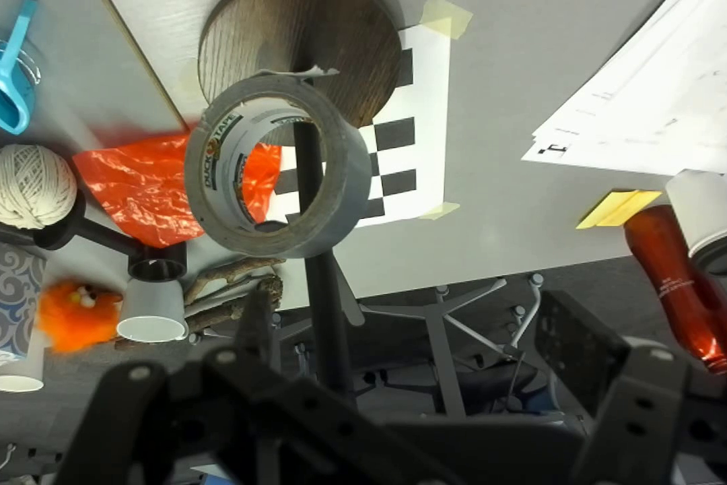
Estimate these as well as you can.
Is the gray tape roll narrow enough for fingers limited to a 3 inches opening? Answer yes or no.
No
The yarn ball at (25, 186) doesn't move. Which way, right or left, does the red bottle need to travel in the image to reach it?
Left
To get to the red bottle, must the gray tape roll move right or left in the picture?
Right
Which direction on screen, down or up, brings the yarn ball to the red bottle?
Down
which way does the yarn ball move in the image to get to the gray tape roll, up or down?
Up
